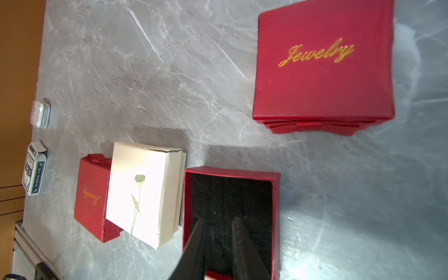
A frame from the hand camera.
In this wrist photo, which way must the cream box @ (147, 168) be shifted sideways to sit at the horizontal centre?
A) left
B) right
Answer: B
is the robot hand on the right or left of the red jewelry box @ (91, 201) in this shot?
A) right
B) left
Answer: A
